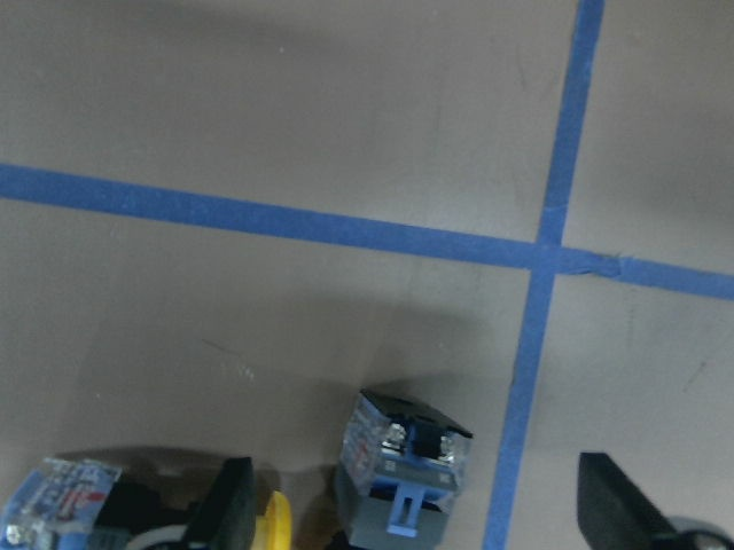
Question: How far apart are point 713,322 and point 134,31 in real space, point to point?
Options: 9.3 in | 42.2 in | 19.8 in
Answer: 9.3 in

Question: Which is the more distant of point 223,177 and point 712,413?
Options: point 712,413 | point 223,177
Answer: point 712,413

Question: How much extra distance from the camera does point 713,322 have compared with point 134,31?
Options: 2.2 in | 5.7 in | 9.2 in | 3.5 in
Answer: 2.2 in

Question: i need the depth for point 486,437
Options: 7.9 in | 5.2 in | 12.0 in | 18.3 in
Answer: 7.9 in

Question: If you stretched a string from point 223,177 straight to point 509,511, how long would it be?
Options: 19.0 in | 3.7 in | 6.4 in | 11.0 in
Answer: 6.4 in

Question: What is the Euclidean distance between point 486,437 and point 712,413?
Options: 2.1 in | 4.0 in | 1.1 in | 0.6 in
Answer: 4.0 in

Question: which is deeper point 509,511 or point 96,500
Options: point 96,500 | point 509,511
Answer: point 509,511

